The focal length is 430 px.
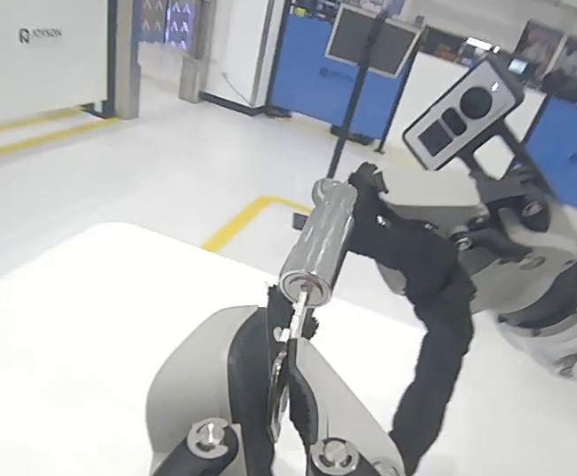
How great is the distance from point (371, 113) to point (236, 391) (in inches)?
170.93

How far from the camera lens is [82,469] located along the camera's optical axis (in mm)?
319

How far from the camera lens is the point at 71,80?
3293 mm

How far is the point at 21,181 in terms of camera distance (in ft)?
8.05

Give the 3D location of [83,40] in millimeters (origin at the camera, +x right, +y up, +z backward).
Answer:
(-1459, 1390, -3277)

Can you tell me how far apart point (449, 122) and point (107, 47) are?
376.3cm

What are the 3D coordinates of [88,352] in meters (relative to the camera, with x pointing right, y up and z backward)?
(-0.221, -0.122, -0.444)

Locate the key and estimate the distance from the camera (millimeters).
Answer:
(294, 320), 130 millimeters

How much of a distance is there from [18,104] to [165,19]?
142.8cm

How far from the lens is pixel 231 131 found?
4068mm

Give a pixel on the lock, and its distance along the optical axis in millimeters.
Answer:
(317, 245), 139 millimeters

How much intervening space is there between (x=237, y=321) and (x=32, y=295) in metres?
0.49

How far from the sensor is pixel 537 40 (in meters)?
4.85

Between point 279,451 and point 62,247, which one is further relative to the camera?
point 62,247

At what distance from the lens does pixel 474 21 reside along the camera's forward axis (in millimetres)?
5027

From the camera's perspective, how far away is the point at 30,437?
13.13 inches

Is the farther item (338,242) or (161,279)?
(161,279)

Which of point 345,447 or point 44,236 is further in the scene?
point 44,236

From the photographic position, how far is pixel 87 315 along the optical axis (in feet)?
1.64
